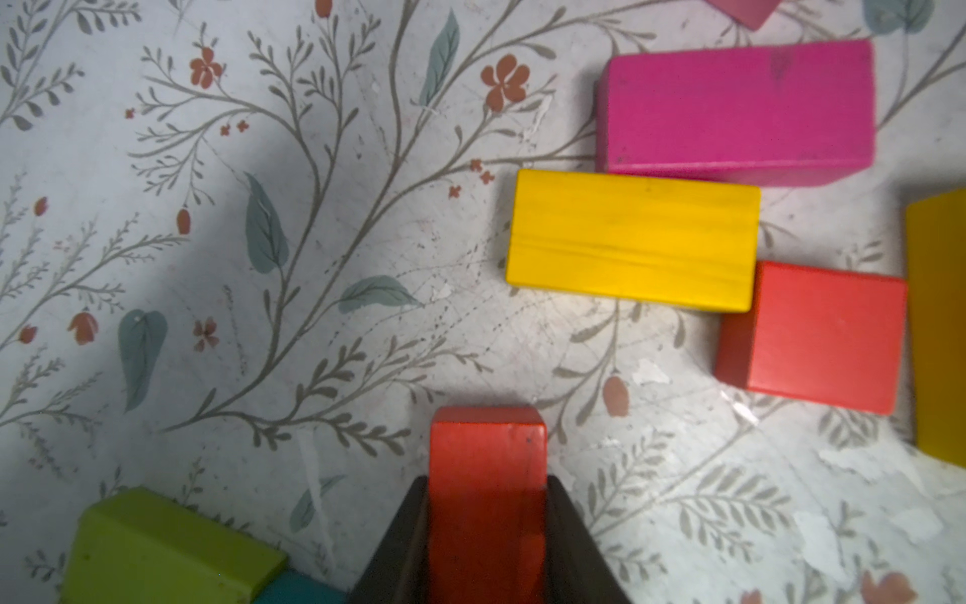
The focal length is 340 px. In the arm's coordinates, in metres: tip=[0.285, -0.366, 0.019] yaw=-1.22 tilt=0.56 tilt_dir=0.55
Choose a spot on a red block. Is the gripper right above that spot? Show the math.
Red block: pixel (487, 460)
Spot straight below the gripper: (482, 492)
Gap right in the picture: about 0.003 m
Gap up in the picture: about 0.014 m
Picture right, in the arm's axes = (cos(yaw), sin(yaw)) = (cos(-1.22), sin(-1.22)) = (0.344, -0.939)
Picture up, in the arm's axes = (-sin(yaw), cos(yaw)) = (0.939, 0.344)
Move = gap right * picture right + gap up * picture up = 0.003 * (0.344, -0.939) + 0.014 * (0.939, 0.344) = (0.014, 0.002) m
Goal = tip + move = (0.285, -0.366) + (0.014, 0.002) = (0.299, -0.364) m
Distance to move = sqrt(0.014^2 + 0.002^2) = 0.014 m
Lined up (within 0.02 m)? 0.014 < 0.02, so yes
